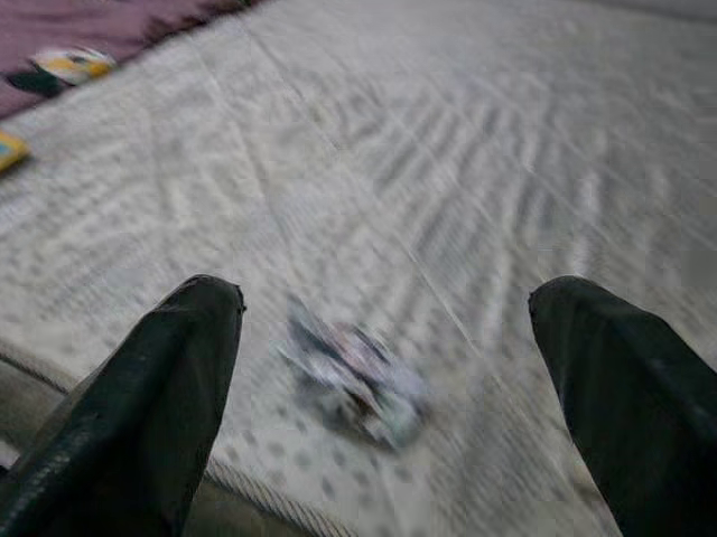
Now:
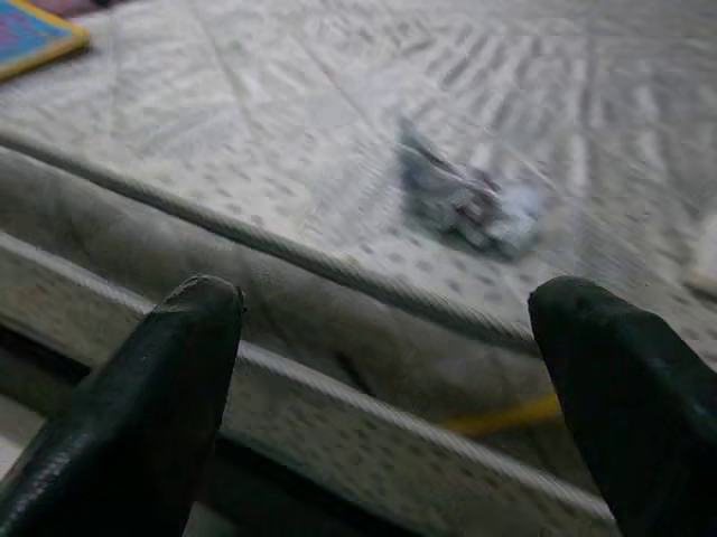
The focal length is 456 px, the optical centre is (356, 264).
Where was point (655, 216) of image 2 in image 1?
hidden
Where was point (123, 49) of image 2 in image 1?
[61, 158]
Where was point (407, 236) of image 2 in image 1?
[294, 417]
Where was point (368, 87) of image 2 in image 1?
[299, 198]
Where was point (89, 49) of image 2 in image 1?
[26, 161]
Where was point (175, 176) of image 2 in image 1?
[76, 344]
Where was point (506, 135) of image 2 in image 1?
[429, 261]
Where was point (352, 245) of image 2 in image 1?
[235, 433]
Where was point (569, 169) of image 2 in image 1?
[485, 306]
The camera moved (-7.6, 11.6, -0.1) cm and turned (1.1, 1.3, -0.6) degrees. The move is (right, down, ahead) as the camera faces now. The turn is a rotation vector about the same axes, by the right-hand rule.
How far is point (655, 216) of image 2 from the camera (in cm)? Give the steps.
In image 1: hidden, so can't triangulate
Estimated depth ≈ 31.9 cm
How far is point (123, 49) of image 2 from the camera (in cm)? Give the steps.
In image 1: (61, 158)
Lens distortion: small
Without the rotation = (61, 158) rotated by (-1.1, -1.3, 0.6) degrees = (49, 162)
Parallax in y = 162 - 49 = 113 px
Pixels from centre = 162 - 264 = -102 px
Depth = (focal length * move down - pixels from centre * move ahead) / parallax = (456 * 11.6 - (-102) * (-0.1)) / 113 = (5289.6 - 10.2) / 113 = 5279.4 / 113 = 46.7 cm
